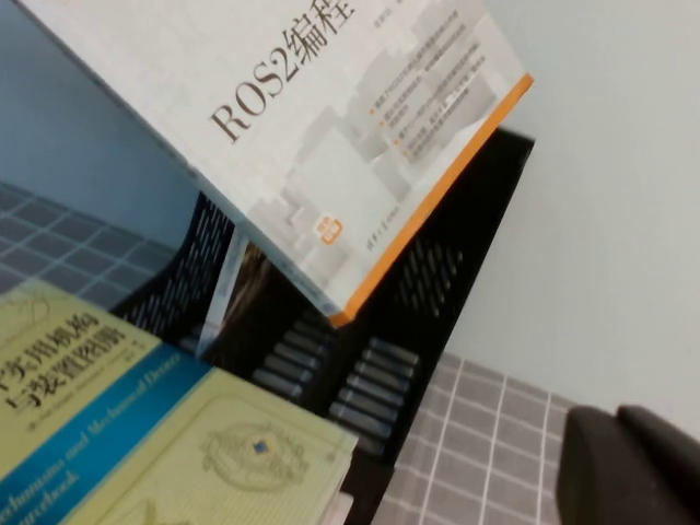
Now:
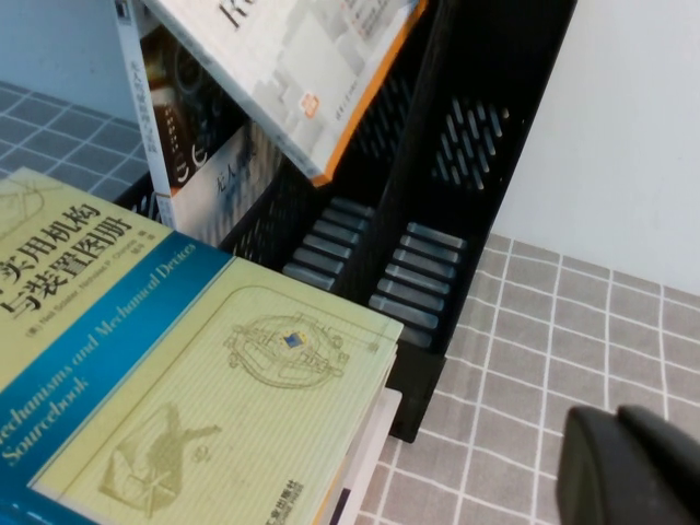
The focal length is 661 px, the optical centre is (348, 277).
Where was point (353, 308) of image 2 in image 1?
[316, 421]
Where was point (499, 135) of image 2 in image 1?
[453, 272]
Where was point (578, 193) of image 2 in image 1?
[520, 321]
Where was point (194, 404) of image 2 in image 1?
[169, 501]
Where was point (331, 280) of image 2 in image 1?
[297, 387]
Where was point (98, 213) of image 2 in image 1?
[97, 322]
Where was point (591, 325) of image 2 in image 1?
[529, 443]
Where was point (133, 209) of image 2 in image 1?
[126, 317]
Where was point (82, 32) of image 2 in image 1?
[88, 146]
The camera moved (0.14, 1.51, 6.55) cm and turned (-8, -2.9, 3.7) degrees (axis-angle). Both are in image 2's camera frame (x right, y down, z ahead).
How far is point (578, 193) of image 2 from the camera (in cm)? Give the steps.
Same point in image 1: (520, 321)
Lens distortion: small
With the camera's turn undone = (520, 321) rotated by (8, 2.9, -3.7) degrees = (556, 216)
Shift in y = 216 - 193 = 23 px
Pixels from centre = 216 - 277 = -61 px
Depth = (focal length · move down - pixels from centre · move ahead) / shift = (661 · 1.51 - (-61) · 6.55) / 23 = (998.11 - (-399.55)) / 23 = 1397.66 / 23 = 60.8 cm
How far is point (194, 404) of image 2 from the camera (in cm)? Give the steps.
Same point in image 1: (169, 501)
Lens distortion: small
With the camera's turn undone = (169, 501) rotated by (8, 2.9, -3.7) degrees = (222, 410)
Shift in x = 222 - 194 = 28 px
Pixels from centre = 222 - 348 = -126 px
Depth = (focal length · move right - pixels from centre · move ahead) / shift = (661 · 0.14 - (-126) · 6.55) / 28 = (92.54 - (-825.3)) / 28 = 917.84 / 28 = 32.8 cm
